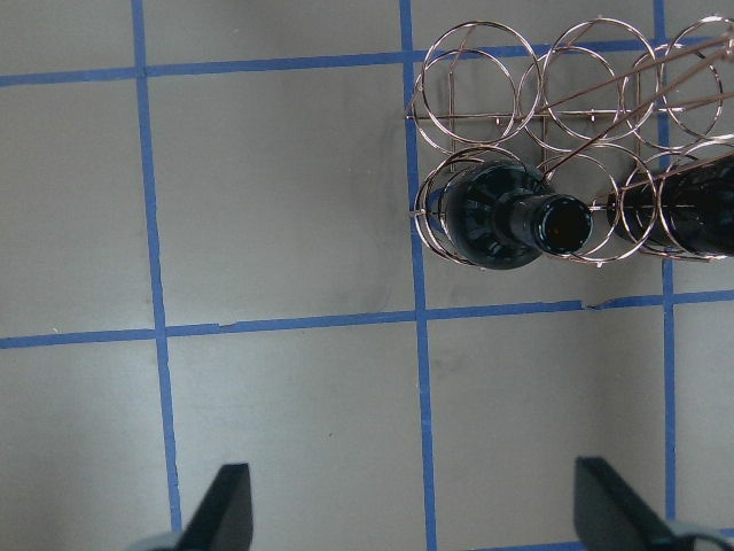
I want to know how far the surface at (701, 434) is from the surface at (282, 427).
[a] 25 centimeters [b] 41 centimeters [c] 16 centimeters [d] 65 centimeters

b

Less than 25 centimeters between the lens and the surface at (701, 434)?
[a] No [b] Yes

a

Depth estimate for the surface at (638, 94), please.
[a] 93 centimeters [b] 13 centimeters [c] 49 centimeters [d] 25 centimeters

c

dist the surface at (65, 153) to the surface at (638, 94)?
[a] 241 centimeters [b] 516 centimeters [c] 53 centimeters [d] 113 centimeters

c

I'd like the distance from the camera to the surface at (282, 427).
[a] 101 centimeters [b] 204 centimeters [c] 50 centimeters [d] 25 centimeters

c

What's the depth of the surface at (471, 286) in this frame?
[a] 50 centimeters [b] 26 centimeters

a

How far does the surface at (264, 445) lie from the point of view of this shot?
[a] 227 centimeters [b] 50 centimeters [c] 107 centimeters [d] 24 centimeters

b

